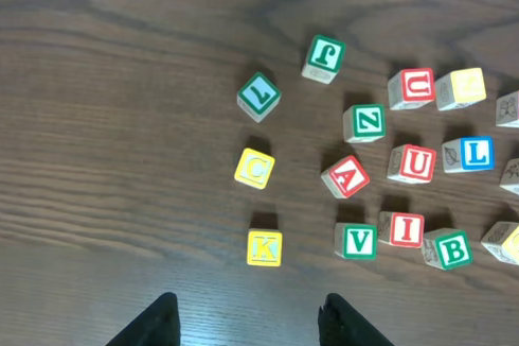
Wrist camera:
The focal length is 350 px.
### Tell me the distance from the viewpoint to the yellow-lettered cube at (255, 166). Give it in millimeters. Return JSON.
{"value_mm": 311}

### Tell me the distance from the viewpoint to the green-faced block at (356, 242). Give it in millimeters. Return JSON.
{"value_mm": 310}

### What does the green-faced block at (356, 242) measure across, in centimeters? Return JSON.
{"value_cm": 4}

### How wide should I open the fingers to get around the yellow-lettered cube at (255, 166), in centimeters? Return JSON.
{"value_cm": 3}

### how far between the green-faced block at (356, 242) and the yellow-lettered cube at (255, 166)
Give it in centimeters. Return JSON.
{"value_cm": 11}

